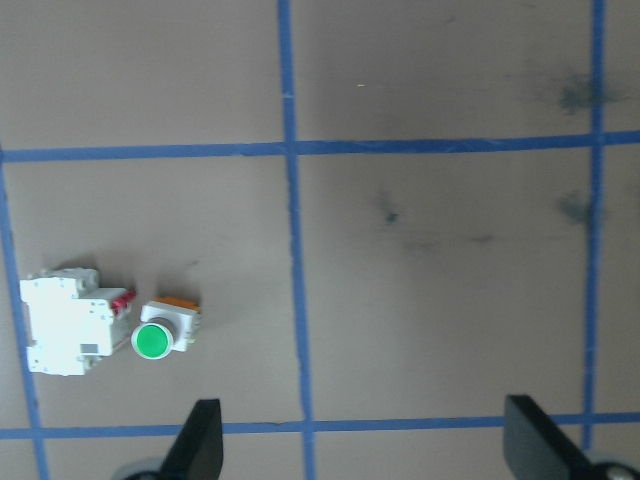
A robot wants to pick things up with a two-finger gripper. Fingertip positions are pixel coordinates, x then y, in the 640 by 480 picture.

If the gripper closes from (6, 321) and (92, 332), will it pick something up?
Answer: No

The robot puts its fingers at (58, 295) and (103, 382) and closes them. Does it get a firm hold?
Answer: No

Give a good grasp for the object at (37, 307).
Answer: [[96, 261], [112, 366]]

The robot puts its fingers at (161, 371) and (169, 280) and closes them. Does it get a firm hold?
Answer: Yes

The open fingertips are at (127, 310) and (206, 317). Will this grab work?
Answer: Yes

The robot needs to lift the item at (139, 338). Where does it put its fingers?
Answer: [[166, 288], [166, 364]]

